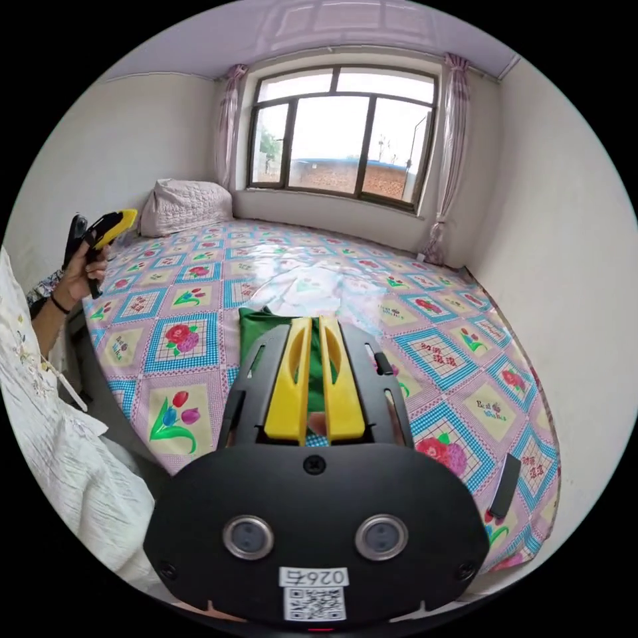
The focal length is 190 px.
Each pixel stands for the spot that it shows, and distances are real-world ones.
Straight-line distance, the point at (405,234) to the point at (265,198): 187.4cm.
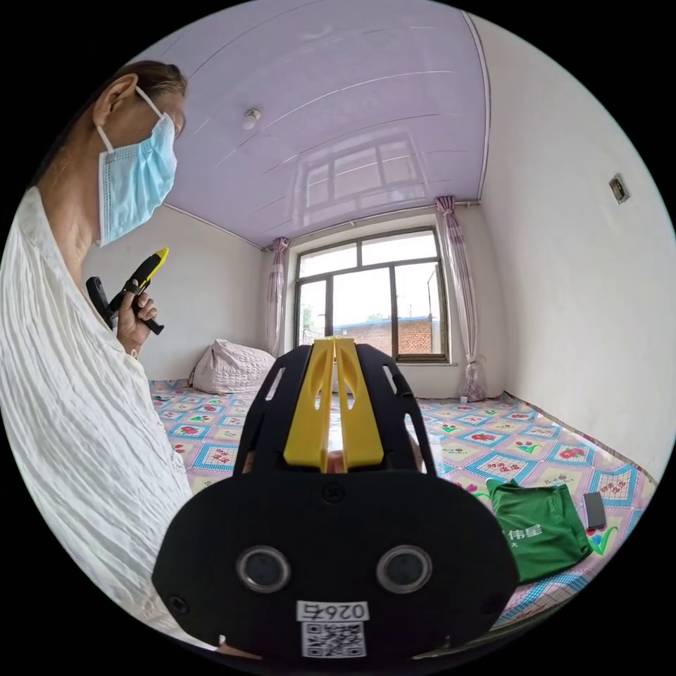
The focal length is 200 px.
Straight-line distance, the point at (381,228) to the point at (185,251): 309.7cm.
